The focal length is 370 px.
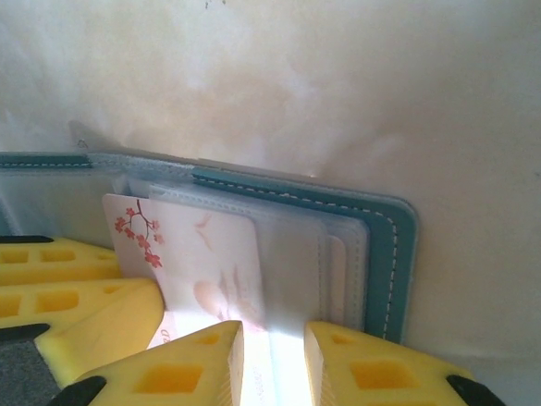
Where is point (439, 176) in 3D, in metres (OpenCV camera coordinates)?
(0.032, -0.005, 0.068)

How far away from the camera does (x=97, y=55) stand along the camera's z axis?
0.336 feet

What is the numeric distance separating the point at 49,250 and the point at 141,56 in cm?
7.1

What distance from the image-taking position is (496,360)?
0.078 meters

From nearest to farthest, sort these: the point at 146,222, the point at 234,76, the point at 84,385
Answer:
1. the point at 84,385
2. the point at 234,76
3. the point at 146,222

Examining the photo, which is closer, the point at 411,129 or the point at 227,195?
the point at 411,129

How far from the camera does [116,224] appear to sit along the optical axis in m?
0.112

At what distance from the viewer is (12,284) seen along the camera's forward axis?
10.5cm

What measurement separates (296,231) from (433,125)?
0.036 m

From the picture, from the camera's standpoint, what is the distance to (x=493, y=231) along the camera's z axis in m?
0.067

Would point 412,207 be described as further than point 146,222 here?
No

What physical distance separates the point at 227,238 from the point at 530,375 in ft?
0.241

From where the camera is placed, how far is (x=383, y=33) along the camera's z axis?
0.062 m

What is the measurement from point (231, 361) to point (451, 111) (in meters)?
0.063

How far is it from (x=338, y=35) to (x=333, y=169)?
0.088 ft

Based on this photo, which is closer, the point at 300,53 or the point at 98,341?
the point at 300,53

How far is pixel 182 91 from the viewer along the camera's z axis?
0.092 meters

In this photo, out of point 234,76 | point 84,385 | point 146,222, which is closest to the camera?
point 84,385

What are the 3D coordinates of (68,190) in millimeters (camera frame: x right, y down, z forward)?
(-66, -4, 118)

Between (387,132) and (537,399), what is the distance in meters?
0.066

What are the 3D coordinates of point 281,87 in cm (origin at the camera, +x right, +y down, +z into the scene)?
(0.2, -2.5, 7.7)

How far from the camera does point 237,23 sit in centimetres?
7.6

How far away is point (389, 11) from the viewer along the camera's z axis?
0.060 meters
